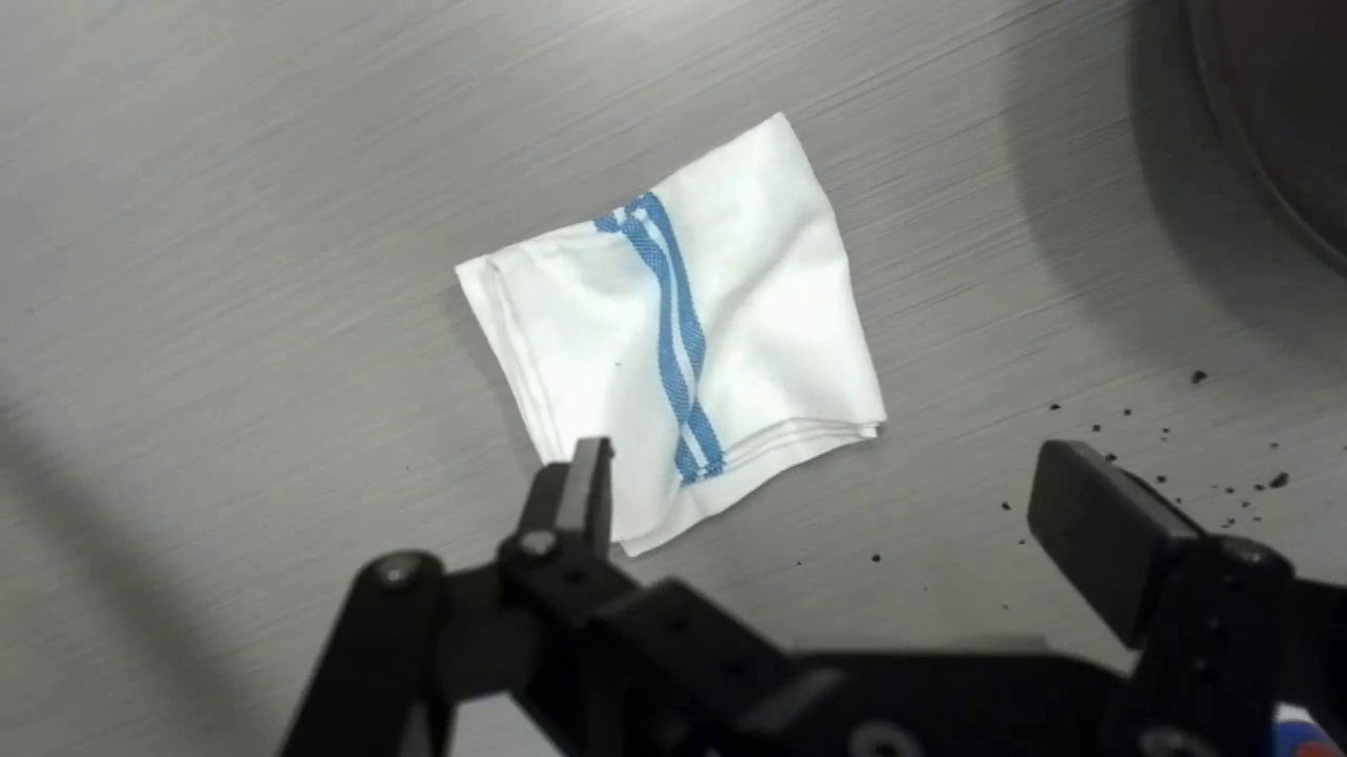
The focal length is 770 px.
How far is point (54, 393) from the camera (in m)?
0.40
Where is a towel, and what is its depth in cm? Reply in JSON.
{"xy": [666, 313], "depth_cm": 34.9}
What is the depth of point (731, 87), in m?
0.33
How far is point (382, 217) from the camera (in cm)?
35.7
